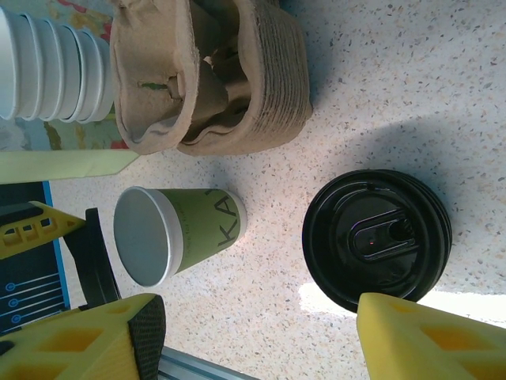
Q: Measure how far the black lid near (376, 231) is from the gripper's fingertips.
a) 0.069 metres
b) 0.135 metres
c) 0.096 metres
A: b
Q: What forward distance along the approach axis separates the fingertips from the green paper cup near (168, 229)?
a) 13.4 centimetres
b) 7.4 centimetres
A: a
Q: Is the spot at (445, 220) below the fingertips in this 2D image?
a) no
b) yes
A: a
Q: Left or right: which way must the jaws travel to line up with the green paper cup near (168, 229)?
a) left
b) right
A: a
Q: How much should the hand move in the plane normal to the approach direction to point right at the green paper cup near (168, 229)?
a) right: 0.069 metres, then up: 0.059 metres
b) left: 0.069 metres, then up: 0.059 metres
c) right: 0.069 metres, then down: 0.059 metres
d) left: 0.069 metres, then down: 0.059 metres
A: d
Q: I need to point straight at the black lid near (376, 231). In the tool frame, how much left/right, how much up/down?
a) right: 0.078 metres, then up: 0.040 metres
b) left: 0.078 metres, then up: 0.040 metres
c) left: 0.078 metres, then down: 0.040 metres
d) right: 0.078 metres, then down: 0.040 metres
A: d
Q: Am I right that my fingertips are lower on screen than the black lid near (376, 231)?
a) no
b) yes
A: b
